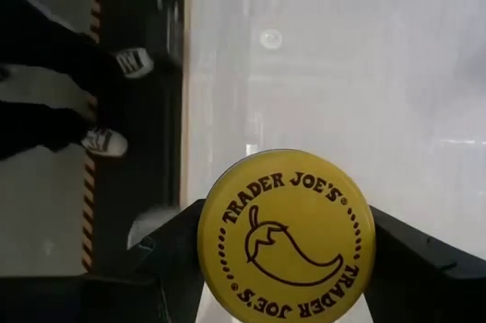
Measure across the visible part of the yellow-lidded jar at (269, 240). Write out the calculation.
Physical span ≈ 4.6 cm
Edges: (197, 240), (374, 240)
Apparent span = 374 - 197 = 177 px
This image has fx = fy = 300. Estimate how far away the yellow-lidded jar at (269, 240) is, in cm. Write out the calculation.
Distance = focal length · physical span / apparent span = 300 · 4.6 / 177 = 7.8 cm
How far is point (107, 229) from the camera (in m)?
1.19
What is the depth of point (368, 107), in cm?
34.7
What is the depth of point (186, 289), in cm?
7.5
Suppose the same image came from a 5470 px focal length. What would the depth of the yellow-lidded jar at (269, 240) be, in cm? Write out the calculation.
Distance = focal length · physical span / apparent span = 5470 · 4.6 / 177 = 142.2 cm
